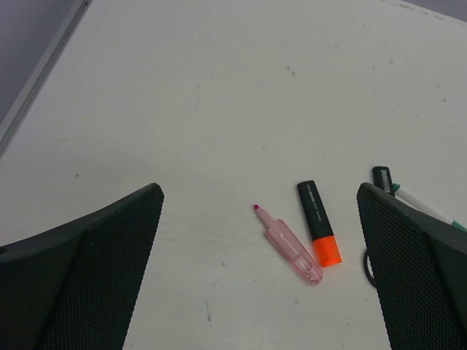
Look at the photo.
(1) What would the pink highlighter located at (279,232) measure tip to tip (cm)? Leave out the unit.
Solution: 11.5
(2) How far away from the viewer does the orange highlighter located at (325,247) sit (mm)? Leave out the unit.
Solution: 382
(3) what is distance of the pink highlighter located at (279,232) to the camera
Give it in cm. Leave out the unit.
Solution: 37.8
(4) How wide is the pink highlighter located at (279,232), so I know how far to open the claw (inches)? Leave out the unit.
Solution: 1.0
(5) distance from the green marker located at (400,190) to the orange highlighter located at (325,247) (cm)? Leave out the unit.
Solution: 14.2
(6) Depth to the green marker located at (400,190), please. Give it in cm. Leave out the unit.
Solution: 44.6
